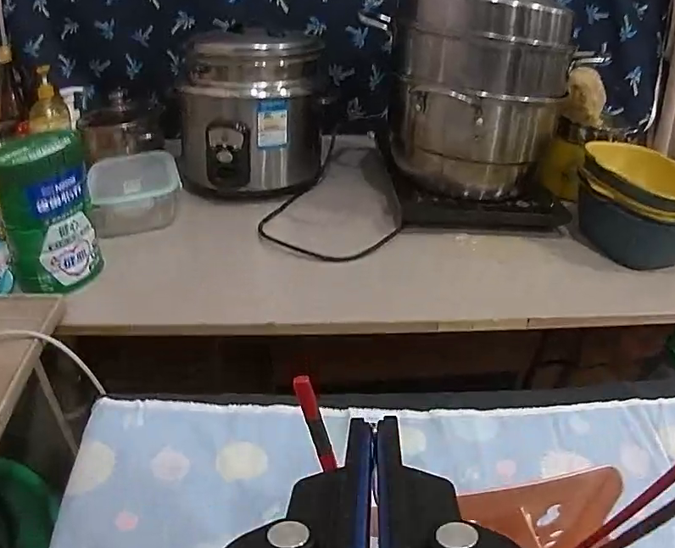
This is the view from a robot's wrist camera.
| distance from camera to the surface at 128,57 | 97.3 cm |
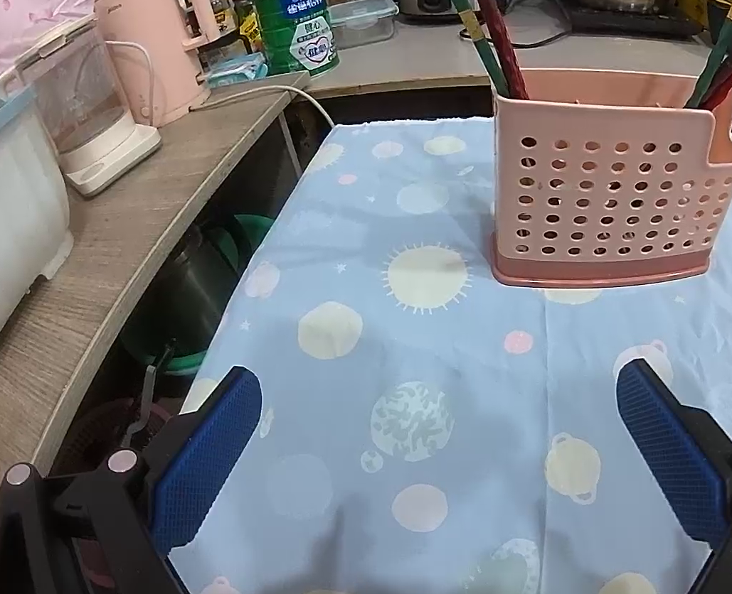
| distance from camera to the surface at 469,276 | 32.2 cm |
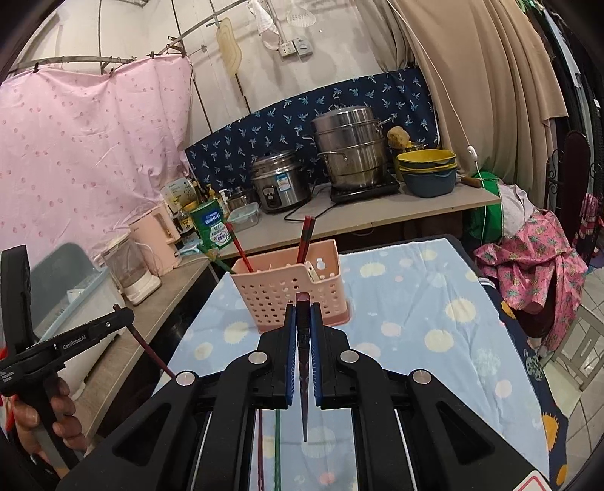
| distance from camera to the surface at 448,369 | 25.9 cm |
